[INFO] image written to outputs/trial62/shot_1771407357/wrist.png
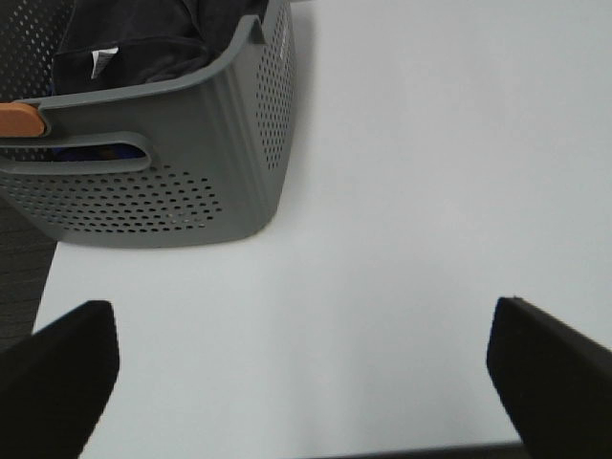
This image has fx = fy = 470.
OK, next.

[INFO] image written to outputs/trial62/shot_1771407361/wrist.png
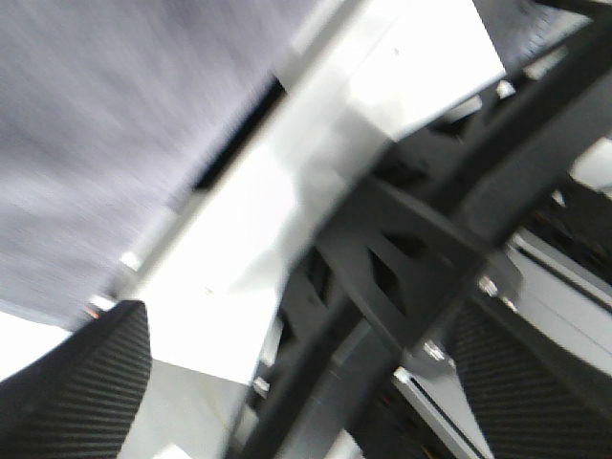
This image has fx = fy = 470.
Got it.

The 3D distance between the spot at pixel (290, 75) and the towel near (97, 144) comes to 11.2 in.
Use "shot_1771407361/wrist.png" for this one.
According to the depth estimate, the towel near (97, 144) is 6.9 in from the camera.
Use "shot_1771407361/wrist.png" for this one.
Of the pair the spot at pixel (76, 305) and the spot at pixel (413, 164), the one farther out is the spot at pixel (413, 164).
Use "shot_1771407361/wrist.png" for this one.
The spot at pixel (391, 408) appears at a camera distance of 17.0 in.
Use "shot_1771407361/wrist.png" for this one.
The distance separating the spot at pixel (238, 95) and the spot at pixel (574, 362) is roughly 6.2 in.
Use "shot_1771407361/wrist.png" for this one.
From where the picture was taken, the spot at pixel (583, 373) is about 3.3 in away.
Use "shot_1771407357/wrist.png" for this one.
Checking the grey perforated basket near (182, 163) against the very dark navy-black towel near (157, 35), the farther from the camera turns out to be the very dark navy-black towel.
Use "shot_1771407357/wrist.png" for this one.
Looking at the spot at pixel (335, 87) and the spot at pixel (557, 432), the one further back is the spot at pixel (335, 87).
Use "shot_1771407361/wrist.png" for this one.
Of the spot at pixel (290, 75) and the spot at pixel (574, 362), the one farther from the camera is the spot at pixel (290, 75).
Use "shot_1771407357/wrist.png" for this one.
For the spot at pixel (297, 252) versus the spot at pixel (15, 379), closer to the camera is the spot at pixel (15, 379).
